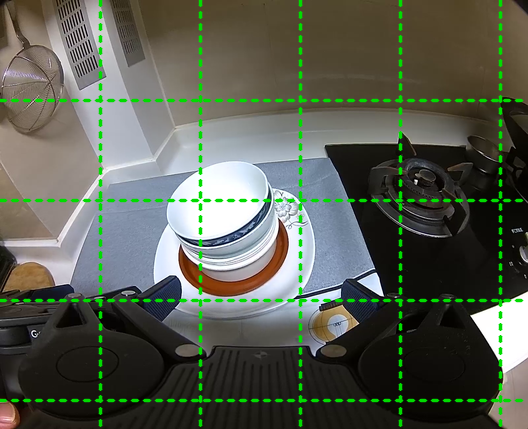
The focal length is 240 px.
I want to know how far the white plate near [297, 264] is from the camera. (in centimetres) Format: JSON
{"answer_cm": 29.5}

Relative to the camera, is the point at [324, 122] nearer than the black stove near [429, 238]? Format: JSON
{"answer": false}

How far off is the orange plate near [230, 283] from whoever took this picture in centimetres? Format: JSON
{"answer_cm": 29.0}

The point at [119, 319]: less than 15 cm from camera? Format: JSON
{"answer": true}

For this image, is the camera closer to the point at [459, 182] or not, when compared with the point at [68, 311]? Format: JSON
{"answer": false}

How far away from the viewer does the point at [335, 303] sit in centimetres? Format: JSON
{"answer_cm": 27.4}

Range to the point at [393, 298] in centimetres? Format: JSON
{"answer_cm": 8.4}

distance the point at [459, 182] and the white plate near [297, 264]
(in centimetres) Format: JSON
{"answer_cm": 38.0}

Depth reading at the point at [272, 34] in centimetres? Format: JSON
{"answer_cm": 42.2}

